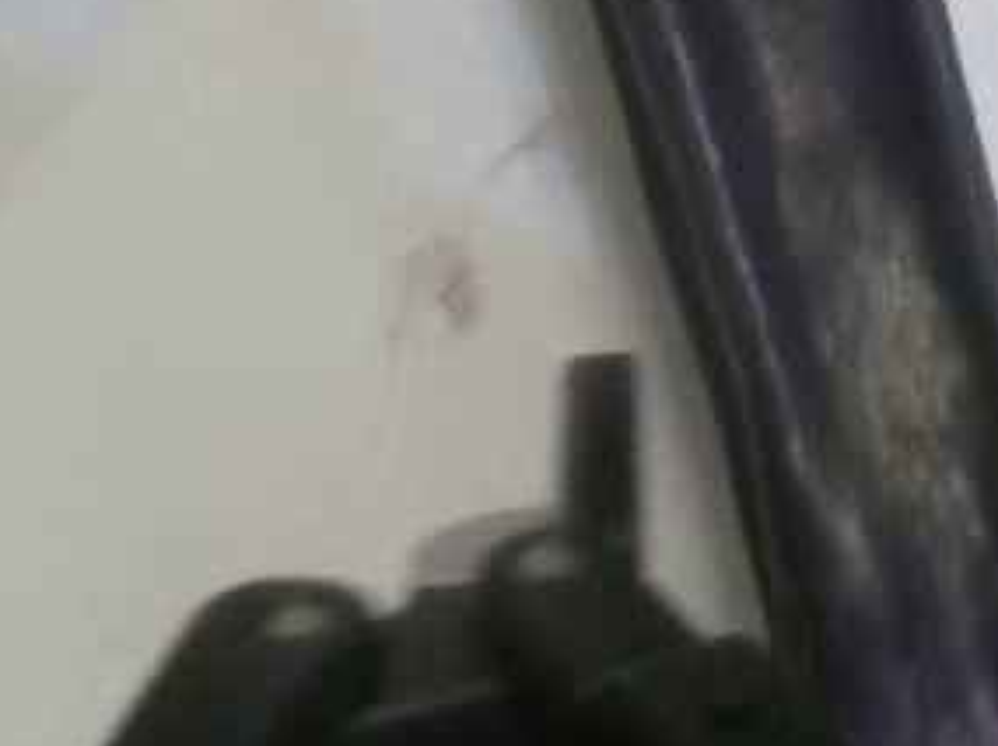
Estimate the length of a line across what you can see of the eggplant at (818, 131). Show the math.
Actual size ≈ 3.3 cm
Edge pixels: (649, 181), (965, 89)
Size in pixels = √((965 − 649)² + (181 − 89)²) = 329 px
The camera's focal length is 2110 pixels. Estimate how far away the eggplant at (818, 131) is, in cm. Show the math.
Depth = focal length × actual size / size in pixels = 2110 × 3.3 / 329 = 21.2 cm
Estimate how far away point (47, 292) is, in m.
0.242
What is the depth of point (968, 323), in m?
0.203
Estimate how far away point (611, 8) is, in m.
0.217
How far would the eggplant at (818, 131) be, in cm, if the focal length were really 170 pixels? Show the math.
Depth = focal length × actual size / size in pixels = 170 × 3.3 / 329 = 1.7 cm
